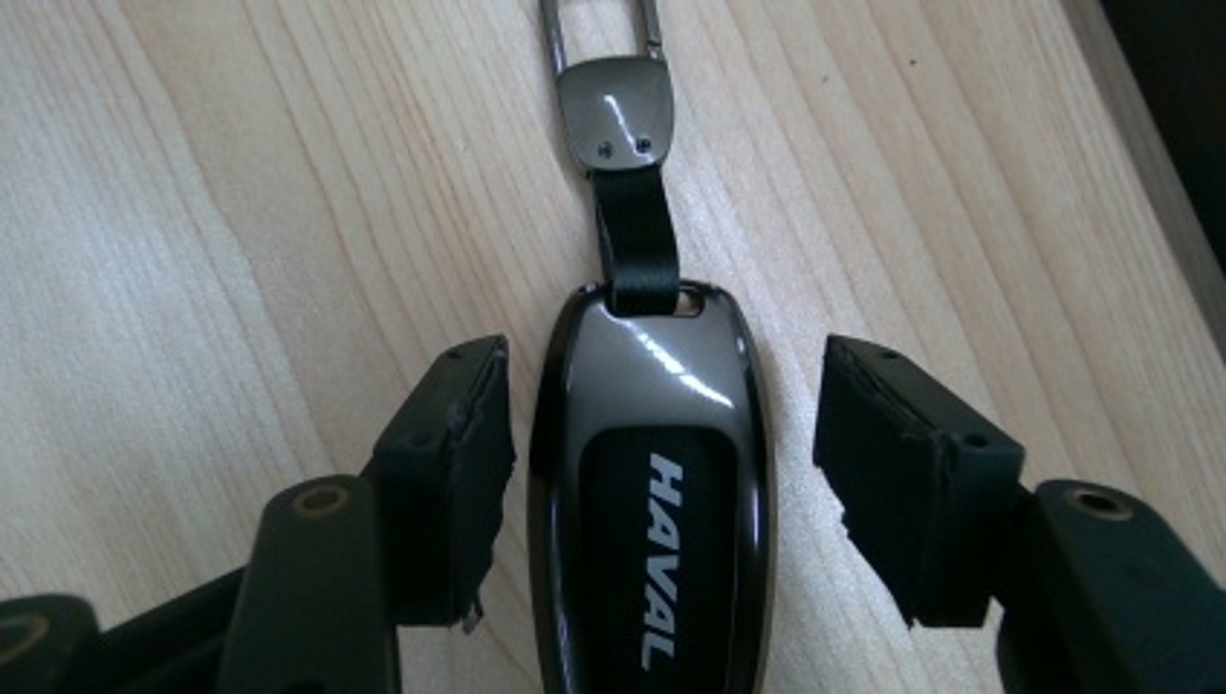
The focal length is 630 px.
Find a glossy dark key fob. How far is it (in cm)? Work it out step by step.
Location: (649, 493)
Edge pixels: (530, 487), (770, 487)
Size in the image = 770 − 530 = 240 px
Real size ≈ 3.9 cm
Distance from the camera = focal length × real size ÷ size in the image = 630 × 3.9 ÷ 240 = 10.2 cm
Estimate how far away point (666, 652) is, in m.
0.10
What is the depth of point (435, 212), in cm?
11.7
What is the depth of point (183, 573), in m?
0.11
